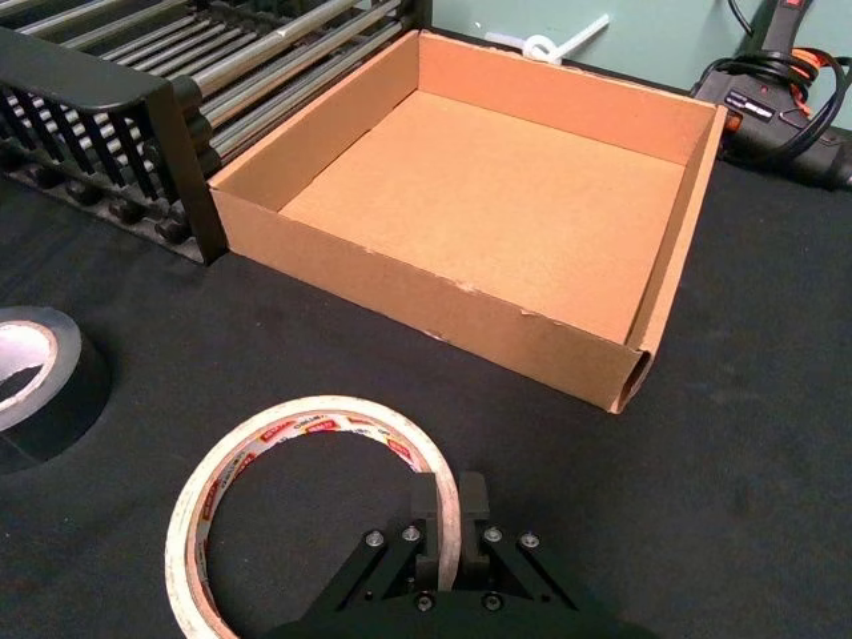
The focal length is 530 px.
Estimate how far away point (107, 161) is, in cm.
24.9
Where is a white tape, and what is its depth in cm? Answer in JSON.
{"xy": [324, 413], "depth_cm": 19.4}
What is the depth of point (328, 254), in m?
0.224
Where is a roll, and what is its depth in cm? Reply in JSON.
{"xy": [55, 376], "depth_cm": 18.3}
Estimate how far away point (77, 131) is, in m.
0.311
